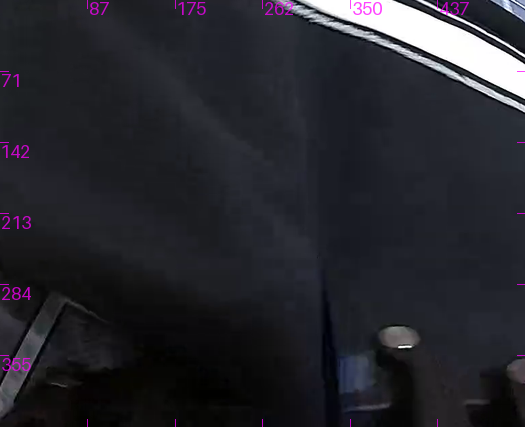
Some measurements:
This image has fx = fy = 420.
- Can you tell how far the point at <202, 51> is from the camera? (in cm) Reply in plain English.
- Roughly 12.9 cm from the viewpoint.
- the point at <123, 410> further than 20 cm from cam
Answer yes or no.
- no
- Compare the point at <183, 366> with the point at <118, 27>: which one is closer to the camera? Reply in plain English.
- The point at <183, 366> is nearer.
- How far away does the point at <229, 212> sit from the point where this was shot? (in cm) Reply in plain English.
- Estimated at 10.1 cm.
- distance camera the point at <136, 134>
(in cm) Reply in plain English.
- It's about 10.4 cm away.
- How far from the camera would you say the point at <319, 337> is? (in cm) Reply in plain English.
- Its depth is about 9.2 cm.
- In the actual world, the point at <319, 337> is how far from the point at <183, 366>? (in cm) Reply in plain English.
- About 3.1 cm.
